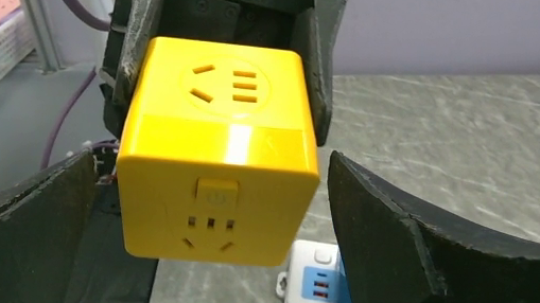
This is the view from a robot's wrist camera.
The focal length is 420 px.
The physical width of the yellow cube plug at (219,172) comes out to 2.2 inches.
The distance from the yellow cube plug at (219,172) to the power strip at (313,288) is 12.3 inches.
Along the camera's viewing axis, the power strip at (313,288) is 15.0 inches out.
